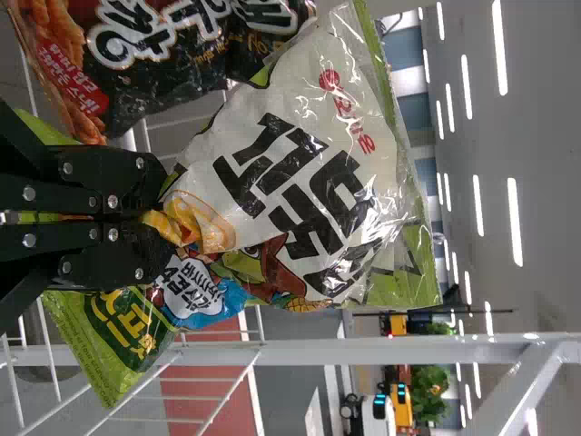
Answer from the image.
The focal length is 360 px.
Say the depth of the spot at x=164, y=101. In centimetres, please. ~24.8 cm
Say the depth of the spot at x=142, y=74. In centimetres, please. ~22.5 cm
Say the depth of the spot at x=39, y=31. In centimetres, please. ~20.8 cm
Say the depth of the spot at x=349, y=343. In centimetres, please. ~28.0 cm
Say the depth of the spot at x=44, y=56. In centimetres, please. ~21.7 cm
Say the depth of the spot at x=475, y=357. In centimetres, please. ~25.0 cm
